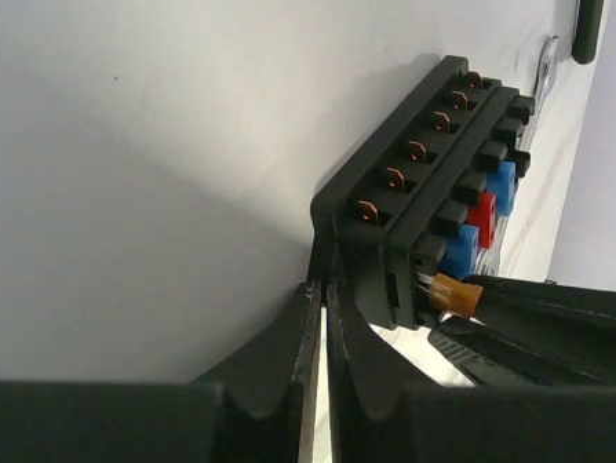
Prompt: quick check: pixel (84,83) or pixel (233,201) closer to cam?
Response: pixel (84,83)

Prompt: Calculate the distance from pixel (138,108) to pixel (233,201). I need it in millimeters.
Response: 32 mm

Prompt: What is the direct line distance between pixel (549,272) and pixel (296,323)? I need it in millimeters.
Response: 615 mm

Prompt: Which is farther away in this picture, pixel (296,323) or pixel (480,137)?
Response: pixel (480,137)

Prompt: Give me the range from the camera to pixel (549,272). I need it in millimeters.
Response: 648 mm

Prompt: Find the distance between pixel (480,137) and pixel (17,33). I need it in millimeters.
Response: 129 mm

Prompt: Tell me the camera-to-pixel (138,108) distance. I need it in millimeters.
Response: 88 mm

